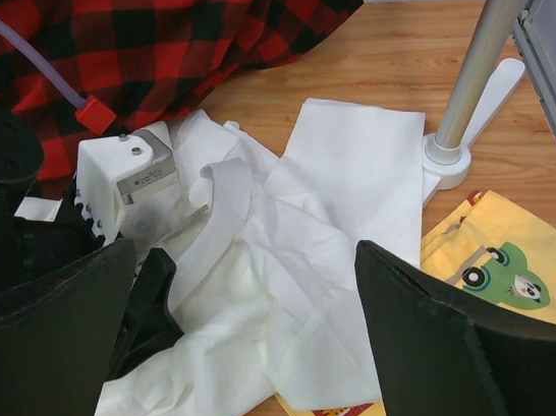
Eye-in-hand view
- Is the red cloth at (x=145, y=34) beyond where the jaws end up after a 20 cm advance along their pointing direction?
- Yes.
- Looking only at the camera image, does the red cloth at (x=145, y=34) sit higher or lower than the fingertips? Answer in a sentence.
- In the camera image, the red cloth at (x=145, y=34) appears higher than the fingertips.
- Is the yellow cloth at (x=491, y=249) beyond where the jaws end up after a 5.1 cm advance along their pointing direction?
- Yes.
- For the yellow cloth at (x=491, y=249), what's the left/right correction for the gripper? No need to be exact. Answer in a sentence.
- To be in line with the yellow cloth at (x=491, y=249), the fingertips should slide 9 in to the right.
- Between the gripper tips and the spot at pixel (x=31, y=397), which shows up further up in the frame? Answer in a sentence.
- The gripper tips are further up in the frame.
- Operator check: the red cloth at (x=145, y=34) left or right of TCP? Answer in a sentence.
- Relative to my fingers, the red cloth at (x=145, y=34) is on my left.
